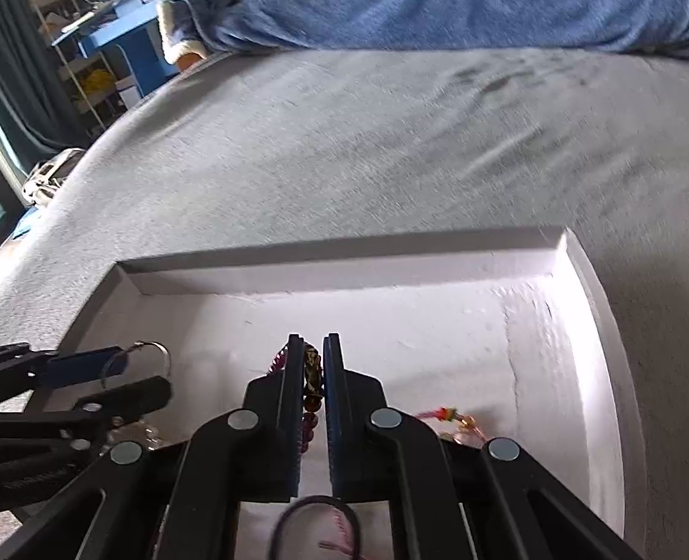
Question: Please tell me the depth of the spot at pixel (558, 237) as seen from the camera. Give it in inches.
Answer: 6.7 in

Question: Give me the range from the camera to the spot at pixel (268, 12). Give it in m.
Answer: 0.680 m

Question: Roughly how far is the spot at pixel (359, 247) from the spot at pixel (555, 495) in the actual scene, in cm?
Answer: 15.6 cm

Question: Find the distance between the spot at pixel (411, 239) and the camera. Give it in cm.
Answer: 18.8 cm

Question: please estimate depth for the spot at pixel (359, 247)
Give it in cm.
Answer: 19.6 cm

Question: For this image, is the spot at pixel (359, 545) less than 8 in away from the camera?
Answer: Yes

